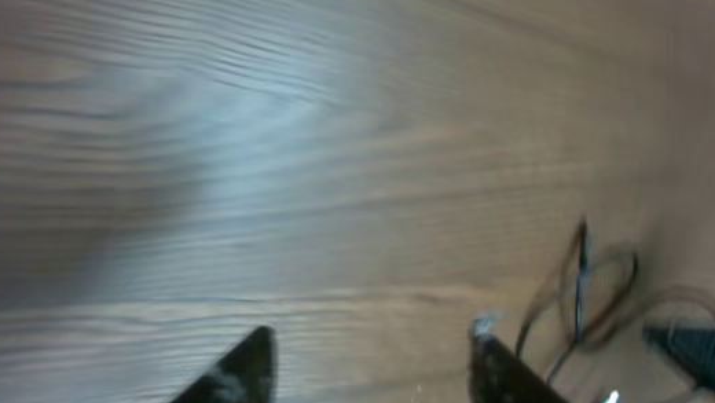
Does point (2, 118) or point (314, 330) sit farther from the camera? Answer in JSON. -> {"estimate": "point (314, 330)"}
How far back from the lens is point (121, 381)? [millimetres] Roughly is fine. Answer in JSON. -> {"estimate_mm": 252}
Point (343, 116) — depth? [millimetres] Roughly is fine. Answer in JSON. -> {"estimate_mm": 282}
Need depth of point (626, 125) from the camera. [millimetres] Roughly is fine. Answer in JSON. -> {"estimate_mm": 412}
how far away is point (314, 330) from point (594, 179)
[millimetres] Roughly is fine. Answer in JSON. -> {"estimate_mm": 291}
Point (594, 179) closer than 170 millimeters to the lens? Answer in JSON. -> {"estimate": false}
